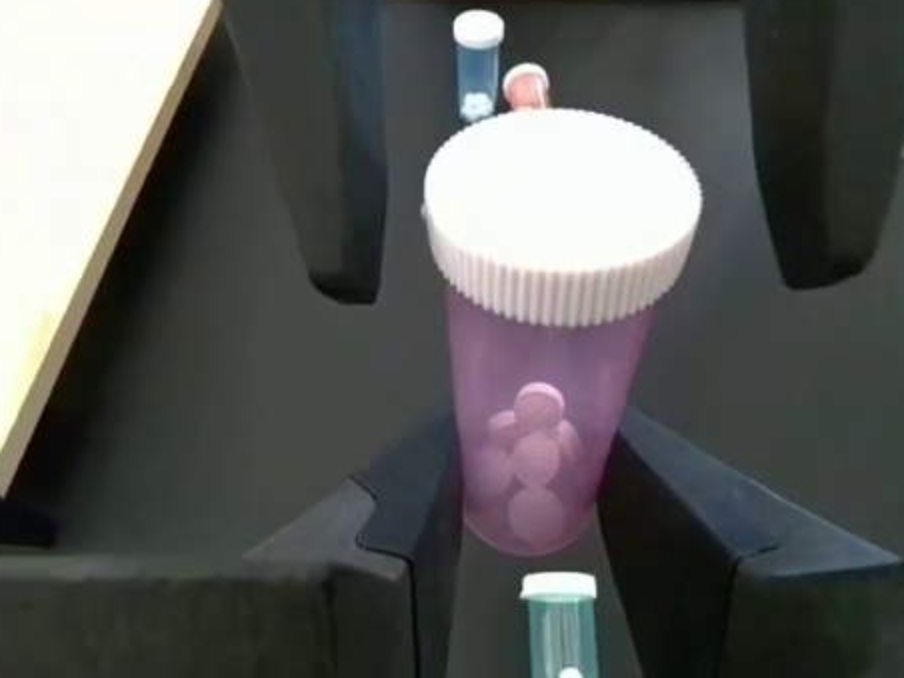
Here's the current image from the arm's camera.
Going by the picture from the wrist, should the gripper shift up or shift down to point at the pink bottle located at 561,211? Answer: Up.
